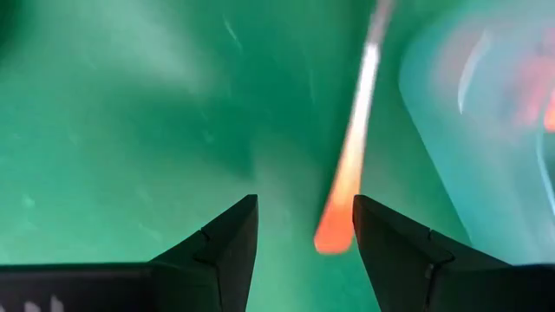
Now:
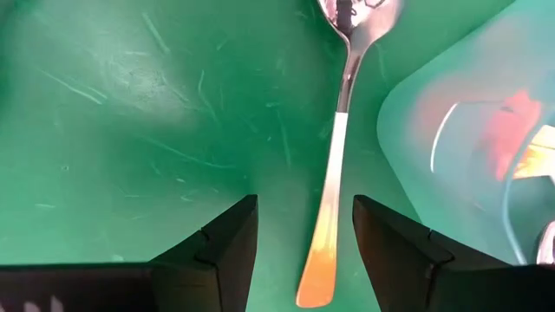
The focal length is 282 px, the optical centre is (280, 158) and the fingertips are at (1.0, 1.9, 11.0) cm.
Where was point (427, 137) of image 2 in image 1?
[453, 79]
